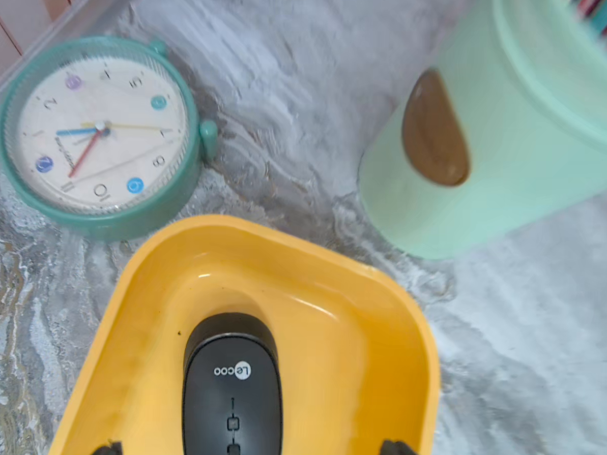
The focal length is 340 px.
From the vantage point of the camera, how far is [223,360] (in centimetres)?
18.6

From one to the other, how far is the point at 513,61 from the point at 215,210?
0.18 meters

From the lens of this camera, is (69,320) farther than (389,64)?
No

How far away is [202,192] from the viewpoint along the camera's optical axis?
9.76 inches

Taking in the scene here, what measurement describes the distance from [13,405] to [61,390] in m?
0.03

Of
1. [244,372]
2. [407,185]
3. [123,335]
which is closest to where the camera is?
[123,335]

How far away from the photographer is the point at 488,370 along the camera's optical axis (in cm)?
25.5

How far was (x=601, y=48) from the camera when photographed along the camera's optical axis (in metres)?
0.13

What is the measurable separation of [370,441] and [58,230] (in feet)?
0.80

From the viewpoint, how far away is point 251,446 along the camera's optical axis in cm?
17.6

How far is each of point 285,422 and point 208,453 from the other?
2.23 inches

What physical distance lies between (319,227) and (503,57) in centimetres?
14.2

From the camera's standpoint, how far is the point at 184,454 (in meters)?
0.17

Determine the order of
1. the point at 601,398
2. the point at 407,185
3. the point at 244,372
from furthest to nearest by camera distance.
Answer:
the point at 601,398
the point at 407,185
the point at 244,372

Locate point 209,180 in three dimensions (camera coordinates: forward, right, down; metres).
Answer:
(0.252, -0.072, -0.032)

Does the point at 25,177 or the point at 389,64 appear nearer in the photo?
the point at 25,177

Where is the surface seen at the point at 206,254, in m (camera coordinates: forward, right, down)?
(0.213, -0.064, 0.017)

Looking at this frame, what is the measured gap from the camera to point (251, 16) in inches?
12.01

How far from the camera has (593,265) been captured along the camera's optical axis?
0.30m

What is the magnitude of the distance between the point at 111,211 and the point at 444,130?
0.19 m

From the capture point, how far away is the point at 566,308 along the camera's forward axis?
0.931 ft

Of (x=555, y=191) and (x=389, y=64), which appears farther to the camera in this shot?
(x=389, y=64)

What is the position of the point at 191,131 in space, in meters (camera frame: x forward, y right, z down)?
(0.221, -0.075, -0.058)
